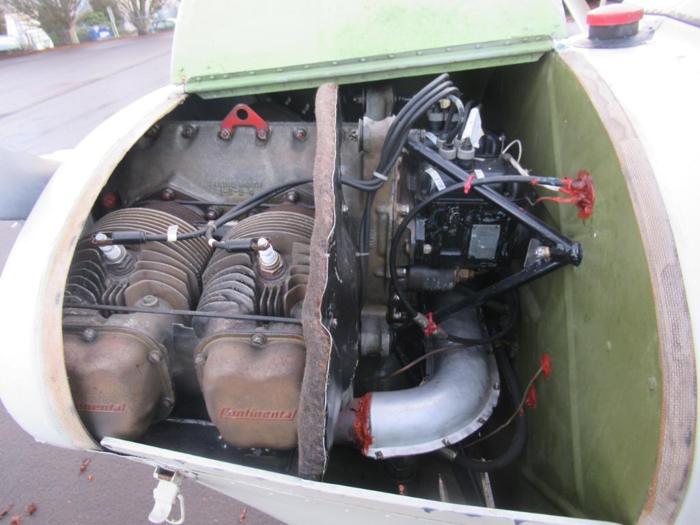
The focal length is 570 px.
What is the distance between the camera and the aluminum intake tube near (429,401)? 735 mm
Estimate the camera's range to the red lifting bracket near (244,120). 851 mm
How far from the camera would you say the engine cylinder near (253,349) is? 632 mm
